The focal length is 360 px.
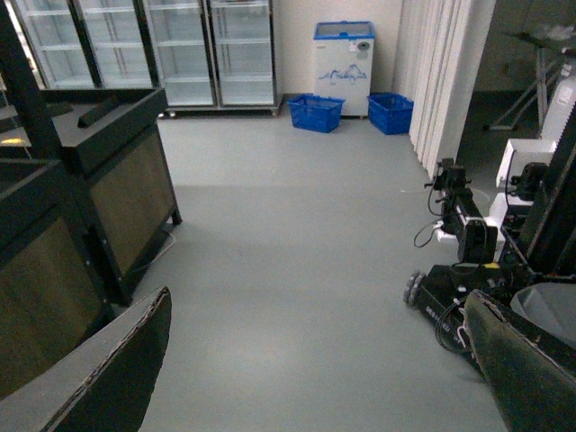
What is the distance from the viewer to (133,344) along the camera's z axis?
0.259 feet

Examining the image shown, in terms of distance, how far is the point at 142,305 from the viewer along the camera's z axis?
8.8 centimetres

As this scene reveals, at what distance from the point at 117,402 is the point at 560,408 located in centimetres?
8.9

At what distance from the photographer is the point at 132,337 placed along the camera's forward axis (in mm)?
78

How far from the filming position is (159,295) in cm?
9.2

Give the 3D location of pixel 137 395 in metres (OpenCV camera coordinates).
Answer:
(-0.035, 0.041, 0.082)

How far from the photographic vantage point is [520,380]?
7.9cm

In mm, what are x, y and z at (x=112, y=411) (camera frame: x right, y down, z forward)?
(-36, 39, 73)

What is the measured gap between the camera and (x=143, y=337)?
8.3cm

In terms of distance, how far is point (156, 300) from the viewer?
0.294 feet

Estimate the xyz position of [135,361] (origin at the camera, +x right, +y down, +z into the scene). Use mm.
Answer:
(-34, 32, 80)

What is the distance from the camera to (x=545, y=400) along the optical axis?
2.86 inches

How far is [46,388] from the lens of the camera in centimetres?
6.4
